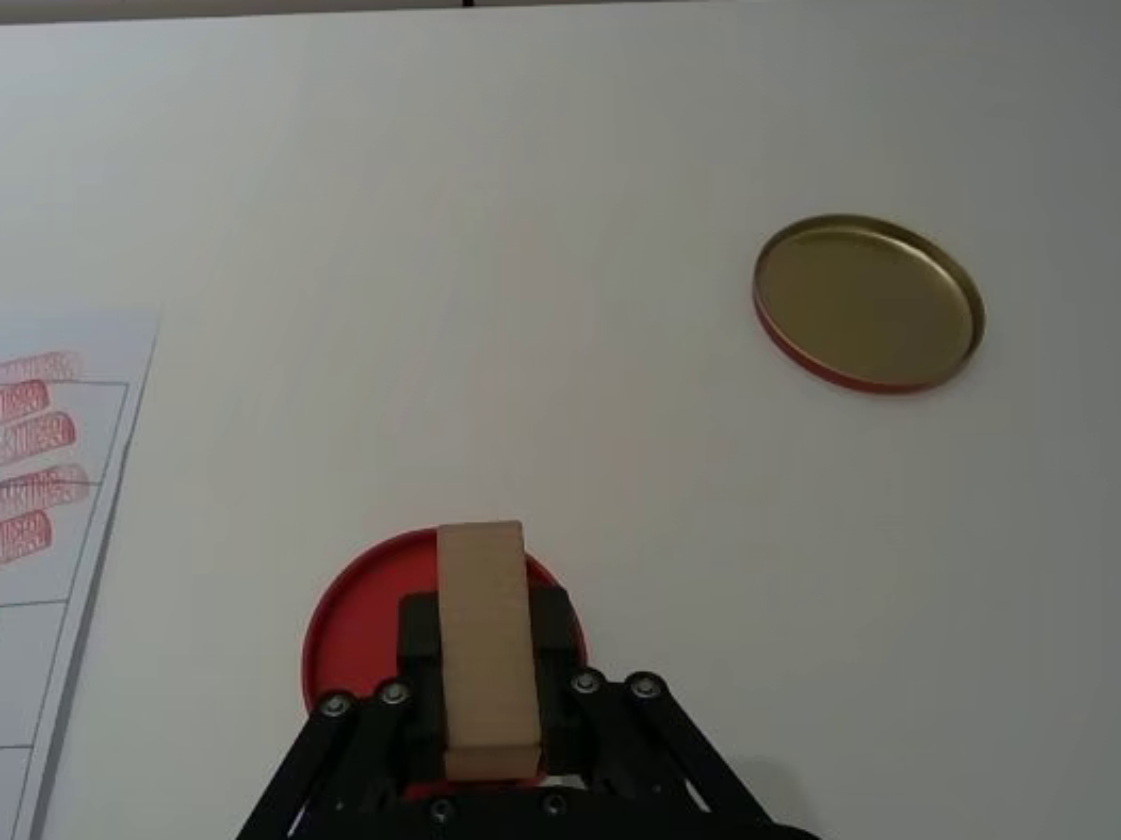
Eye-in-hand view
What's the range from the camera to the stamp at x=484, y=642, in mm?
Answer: Around 174 millimeters.
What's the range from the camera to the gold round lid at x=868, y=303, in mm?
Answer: Around 310 millimeters.
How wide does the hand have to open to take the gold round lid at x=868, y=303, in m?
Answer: Maybe 0.082 meters.
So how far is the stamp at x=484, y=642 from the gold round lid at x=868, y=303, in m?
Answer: About 0.217 meters.
